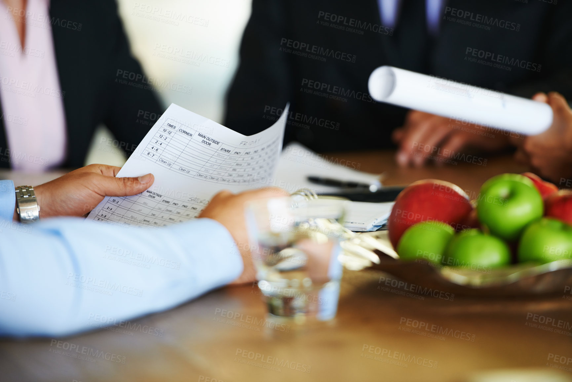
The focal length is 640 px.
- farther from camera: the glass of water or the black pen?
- The black pen is more distant.
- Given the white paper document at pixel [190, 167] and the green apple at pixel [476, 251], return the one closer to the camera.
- The nearer one is the green apple.
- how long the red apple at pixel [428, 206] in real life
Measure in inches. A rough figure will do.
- My estimate is 4 inches.
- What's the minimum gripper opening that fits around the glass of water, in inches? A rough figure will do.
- That'd be about 3 inches.
